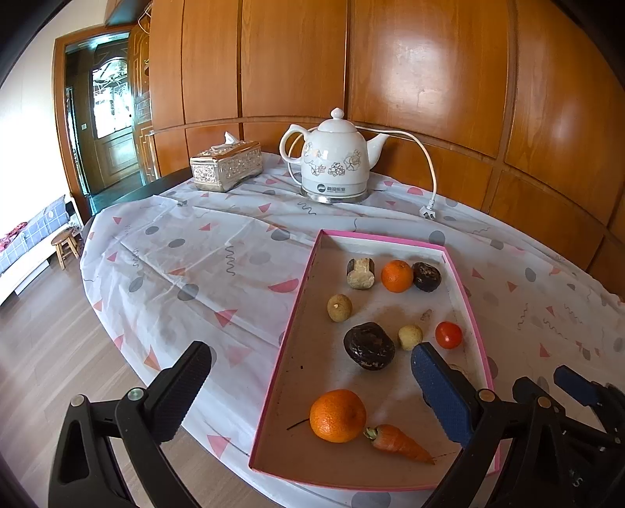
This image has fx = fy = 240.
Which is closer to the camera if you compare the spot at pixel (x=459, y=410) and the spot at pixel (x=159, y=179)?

Checking the spot at pixel (x=459, y=410) against the spot at pixel (x=159, y=179), the one with less depth is the spot at pixel (x=459, y=410).

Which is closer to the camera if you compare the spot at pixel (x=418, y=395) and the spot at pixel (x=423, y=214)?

Checking the spot at pixel (x=418, y=395) against the spot at pixel (x=423, y=214), the one with less depth is the spot at pixel (x=418, y=395).

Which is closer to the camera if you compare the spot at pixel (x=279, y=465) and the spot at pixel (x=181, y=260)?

Checking the spot at pixel (x=279, y=465) against the spot at pixel (x=181, y=260), the one with less depth is the spot at pixel (x=279, y=465).

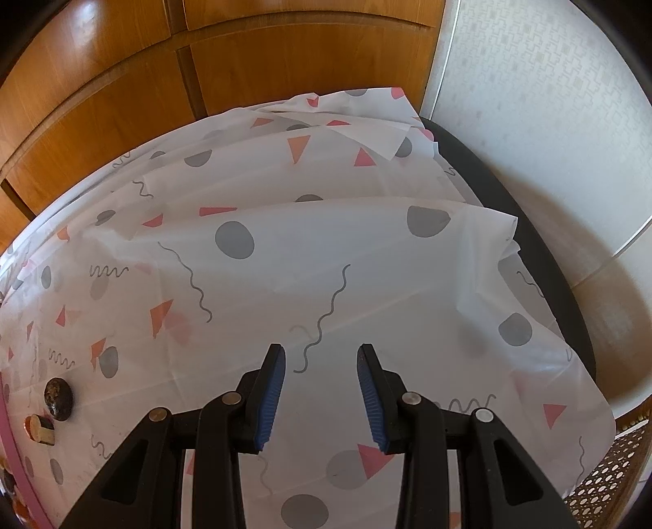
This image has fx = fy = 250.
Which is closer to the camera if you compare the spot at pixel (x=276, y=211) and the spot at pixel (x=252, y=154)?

Checking the spot at pixel (x=276, y=211) against the spot at pixel (x=252, y=154), the one with less depth is the spot at pixel (x=276, y=211).

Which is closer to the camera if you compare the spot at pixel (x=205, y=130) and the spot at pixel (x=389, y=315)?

Checking the spot at pixel (x=205, y=130) against the spot at pixel (x=389, y=315), the one with less depth is the spot at pixel (x=389, y=315).

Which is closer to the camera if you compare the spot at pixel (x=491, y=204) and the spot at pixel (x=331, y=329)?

Checking the spot at pixel (x=491, y=204) against the spot at pixel (x=331, y=329), the one with less depth is the spot at pixel (x=331, y=329).

